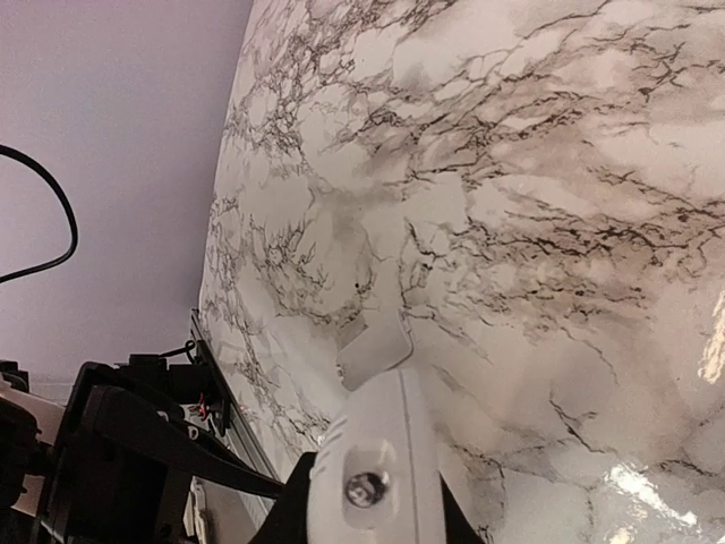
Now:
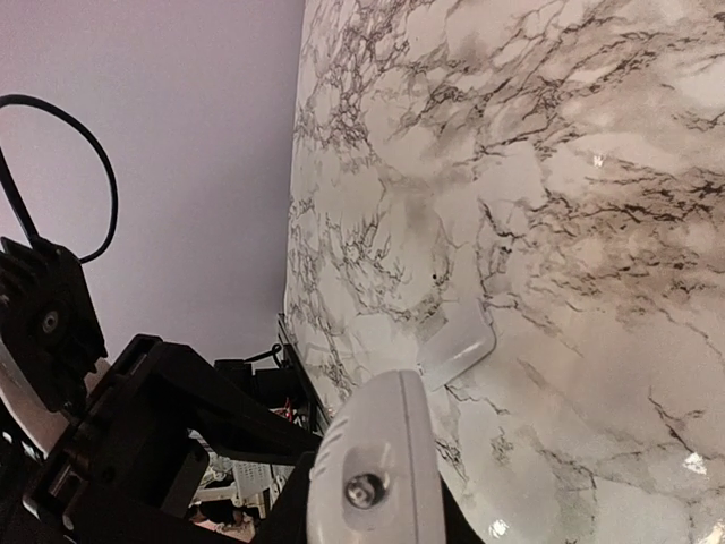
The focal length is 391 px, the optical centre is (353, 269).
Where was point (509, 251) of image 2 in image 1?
[429, 268]
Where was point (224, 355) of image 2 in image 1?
[138, 349]
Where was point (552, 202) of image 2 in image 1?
[473, 229]
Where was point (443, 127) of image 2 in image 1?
[378, 148]
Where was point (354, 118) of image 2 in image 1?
[289, 125]
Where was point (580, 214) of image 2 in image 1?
[497, 242]
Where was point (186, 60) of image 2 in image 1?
[127, 44]
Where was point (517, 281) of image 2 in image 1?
[435, 295]
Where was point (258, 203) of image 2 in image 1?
[181, 197]
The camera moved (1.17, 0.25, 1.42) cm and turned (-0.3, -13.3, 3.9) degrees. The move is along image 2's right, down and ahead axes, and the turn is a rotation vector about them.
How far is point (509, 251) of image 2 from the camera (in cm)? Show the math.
Same point in image 1: (429, 268)
Lens distortion: too large to triangulate
Depth ≈ 15.8 cm
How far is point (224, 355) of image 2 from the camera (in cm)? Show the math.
Same point in image 1: (138, 349)
Lens distortion: too large to triangulate
Depth ≈ 75.3 cm
